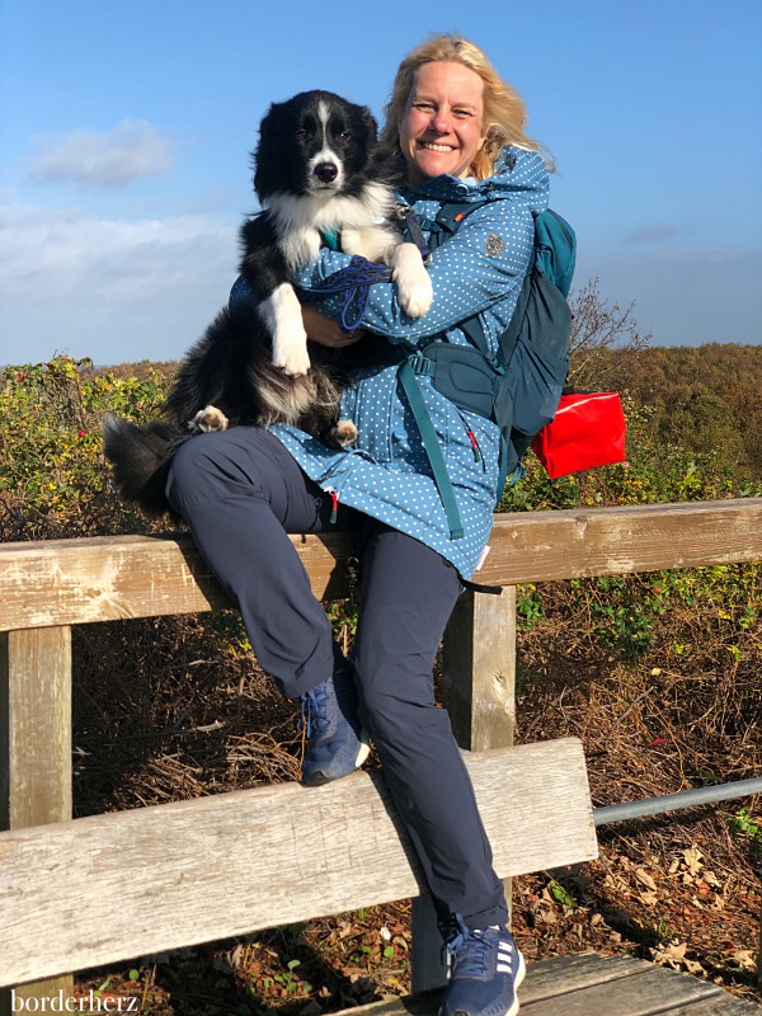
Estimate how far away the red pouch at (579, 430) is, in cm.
244.5
